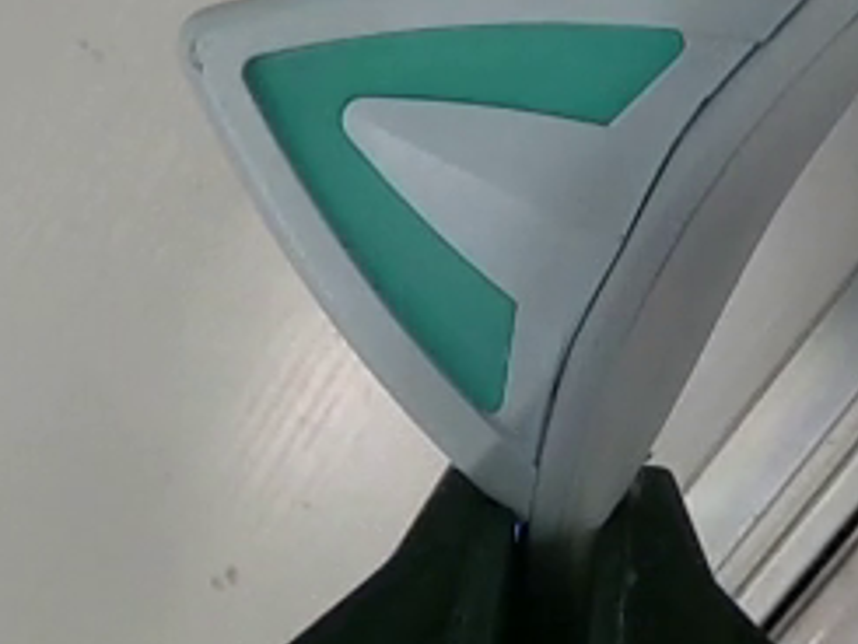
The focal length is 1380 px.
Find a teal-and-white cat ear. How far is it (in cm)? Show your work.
Location: (453, 141)
Edge pixels: (211, 10), (628, 233)
Apparent size = √((628 − 211)² + (233 − 10)²) = 473 px
True size ≈ 4.0 cm
Depth = focal length × true size ÷ apparent size = 1380 × 4.0 ÷ 473 = 11.7 cm
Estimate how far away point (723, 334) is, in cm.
34.2
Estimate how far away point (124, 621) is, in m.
0.377
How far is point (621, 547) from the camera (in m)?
0.114
